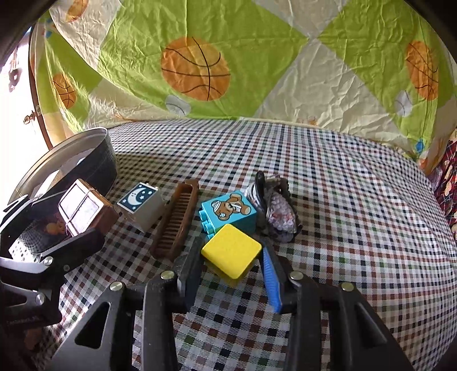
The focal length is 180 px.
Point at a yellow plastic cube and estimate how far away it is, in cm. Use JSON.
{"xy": [230, 252], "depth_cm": 10.2}
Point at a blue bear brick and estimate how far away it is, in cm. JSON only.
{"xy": [232, 207], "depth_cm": 14.6}
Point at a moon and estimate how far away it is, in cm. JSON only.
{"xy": [132, 197], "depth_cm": 15.8}
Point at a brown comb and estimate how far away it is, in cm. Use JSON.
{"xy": [170, 236], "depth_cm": 14.8}
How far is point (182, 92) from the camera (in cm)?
34.2
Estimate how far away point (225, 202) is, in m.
0.151
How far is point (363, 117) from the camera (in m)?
0.274
